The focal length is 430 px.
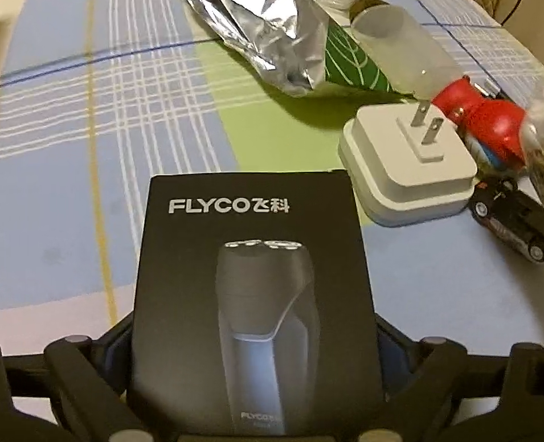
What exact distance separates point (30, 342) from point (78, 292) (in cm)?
3.3

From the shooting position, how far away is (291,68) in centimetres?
23.2

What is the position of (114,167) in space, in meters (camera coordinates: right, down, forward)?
(-0.085, -0.029, 0.218)

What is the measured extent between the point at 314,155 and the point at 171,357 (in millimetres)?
150

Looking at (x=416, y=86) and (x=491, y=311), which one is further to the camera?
(x=416, y=86)

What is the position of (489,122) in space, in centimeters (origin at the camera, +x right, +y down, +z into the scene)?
(12.3, -5.5, 21.3)

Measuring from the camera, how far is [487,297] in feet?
0.641

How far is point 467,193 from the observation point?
0.210 meters

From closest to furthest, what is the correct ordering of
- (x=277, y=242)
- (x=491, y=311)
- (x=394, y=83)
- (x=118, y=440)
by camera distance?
(x=118, y=440) < (x=277, y=242) < (x=491, y=311) < (x=394, y=83)

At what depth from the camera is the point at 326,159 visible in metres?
0.234

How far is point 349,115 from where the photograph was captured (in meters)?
0.255

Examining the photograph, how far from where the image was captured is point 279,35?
244mm

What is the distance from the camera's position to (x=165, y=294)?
12.8 centimetres

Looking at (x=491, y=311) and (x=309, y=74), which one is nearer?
(x=491, y=311)

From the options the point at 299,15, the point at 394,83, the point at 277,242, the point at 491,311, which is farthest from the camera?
the point at 394,83

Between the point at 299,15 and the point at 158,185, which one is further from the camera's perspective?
the point at 299,15

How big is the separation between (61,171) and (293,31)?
0.521 feet

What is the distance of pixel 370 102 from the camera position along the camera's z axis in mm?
264

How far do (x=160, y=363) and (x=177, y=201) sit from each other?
0.058 m

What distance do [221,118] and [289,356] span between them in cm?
16.4

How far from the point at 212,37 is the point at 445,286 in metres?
0.229

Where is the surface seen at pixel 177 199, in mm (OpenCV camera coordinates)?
(-34, -8, 148)

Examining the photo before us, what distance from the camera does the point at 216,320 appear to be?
124 millimetres
